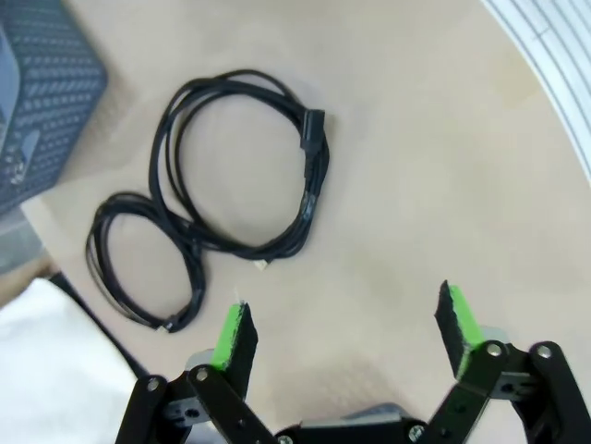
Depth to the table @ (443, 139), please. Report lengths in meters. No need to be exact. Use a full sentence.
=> The table @ (443, 139) is at a depth of 0.25 meters.
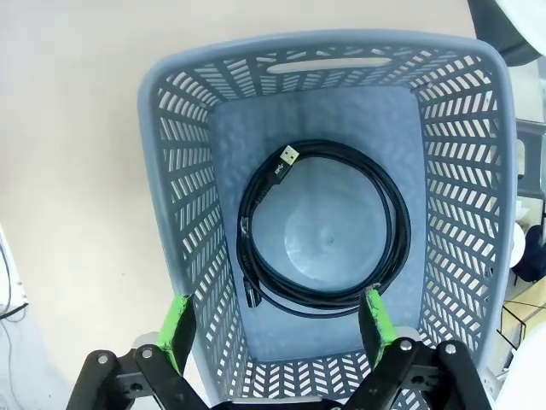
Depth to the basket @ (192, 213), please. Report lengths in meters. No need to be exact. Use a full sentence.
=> The basket @ (192, 213) is at a depth of 0.20 meters.
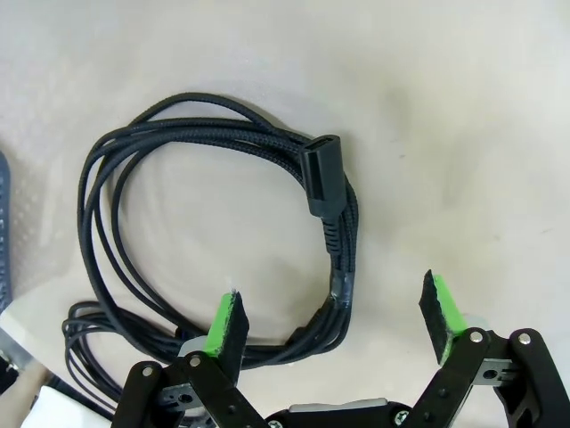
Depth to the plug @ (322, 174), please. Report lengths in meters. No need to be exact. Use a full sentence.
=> The plug @ (322, 174) is at a depth of 0.12 meters.
